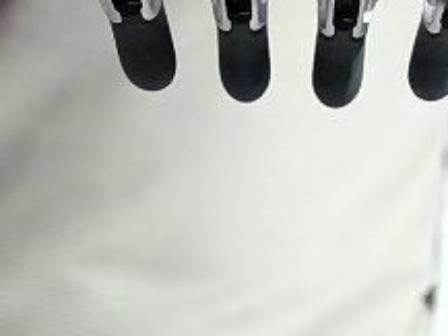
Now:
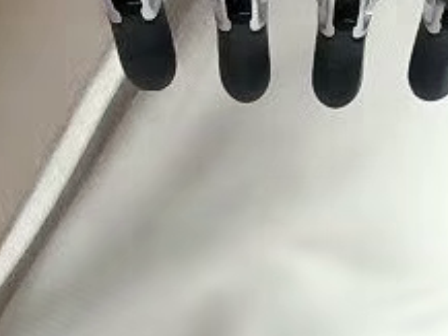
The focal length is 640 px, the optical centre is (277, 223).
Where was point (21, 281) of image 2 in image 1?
out of view
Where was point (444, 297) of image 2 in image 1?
[253, 299]
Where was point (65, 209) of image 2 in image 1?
out of view
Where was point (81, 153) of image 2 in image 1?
out of view
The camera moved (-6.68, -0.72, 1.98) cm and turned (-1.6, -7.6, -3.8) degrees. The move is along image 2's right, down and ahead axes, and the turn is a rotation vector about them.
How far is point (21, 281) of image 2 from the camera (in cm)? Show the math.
In image 1: out of view, so can't triangulate
Estimated depth ≈ 37.0 cm
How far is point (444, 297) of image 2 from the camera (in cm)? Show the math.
In image 1: (253, 299)
Lens distortion: small
With the camera's turn undone = (253, 299) rotated by (1.6, 7.6, 3.8) degrees = (334, 282)
Disparity in x = 334 - 444 = -110 px
Pixels from centre = 334 - 277 = 57 px
Depth = (focal length · move right - pixels from centre · move ahead) / disparity = (640 · (-6.68) - 57 · 1.98) / (-110) = (-4275.2 - 112.86) / (-110) = -4388.06 / (-110) = 39.9 cm
